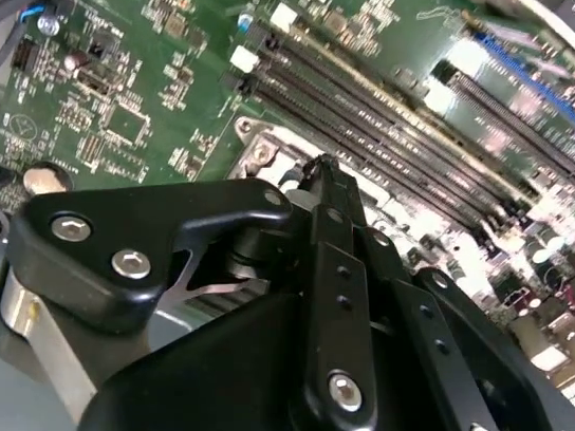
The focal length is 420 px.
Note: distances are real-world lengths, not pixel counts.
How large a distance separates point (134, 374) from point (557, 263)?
233mm

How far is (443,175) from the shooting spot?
0.196m

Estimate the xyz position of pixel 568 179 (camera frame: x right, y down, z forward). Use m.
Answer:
(0.128, -0.017, 0.186)

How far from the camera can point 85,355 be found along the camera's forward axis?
6.8 centimetres

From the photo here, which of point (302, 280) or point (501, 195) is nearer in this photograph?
point (302, 280)

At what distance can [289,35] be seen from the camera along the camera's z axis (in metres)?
0.163

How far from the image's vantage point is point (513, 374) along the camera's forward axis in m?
0.092

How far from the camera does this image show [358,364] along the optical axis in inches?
2.79

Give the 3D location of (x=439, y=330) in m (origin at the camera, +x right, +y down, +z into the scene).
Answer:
(0.032, 0.024, 0.088)

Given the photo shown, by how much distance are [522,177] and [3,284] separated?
205 millimetres

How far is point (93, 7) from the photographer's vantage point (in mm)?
168

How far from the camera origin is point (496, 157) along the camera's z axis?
192 mm

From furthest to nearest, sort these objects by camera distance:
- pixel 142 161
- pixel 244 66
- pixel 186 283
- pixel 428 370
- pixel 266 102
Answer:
pixel 142 161
pixel 266 102
pixel 244 66
pixel 186 283
pixel 428 370

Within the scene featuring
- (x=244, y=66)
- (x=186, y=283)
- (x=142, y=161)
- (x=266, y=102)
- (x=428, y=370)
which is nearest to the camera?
(x=428, y=370)

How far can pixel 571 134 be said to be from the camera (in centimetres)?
18.4

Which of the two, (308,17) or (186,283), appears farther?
(308,17)

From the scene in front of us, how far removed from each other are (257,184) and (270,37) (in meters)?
0.068

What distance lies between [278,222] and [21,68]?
0.470ft

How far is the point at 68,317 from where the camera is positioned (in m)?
0.073

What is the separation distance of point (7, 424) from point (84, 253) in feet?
0.996

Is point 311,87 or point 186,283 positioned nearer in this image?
point 186,283

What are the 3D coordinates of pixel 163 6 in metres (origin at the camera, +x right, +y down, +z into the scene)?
(-0.049, -0.083, 0.166)

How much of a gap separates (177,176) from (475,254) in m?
0.160
